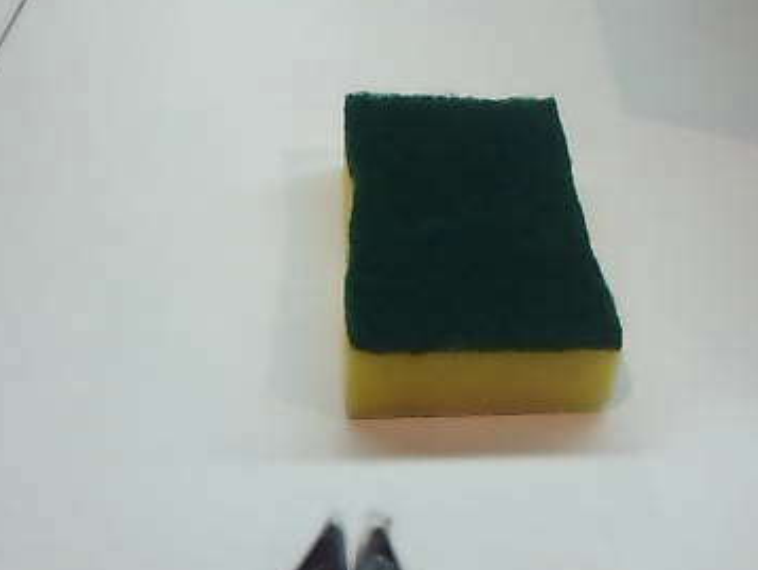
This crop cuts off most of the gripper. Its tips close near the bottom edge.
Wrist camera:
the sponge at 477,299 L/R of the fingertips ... right
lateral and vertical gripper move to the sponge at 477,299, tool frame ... right by 16 mm and down by 66 mm
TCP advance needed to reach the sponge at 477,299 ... 135 mm
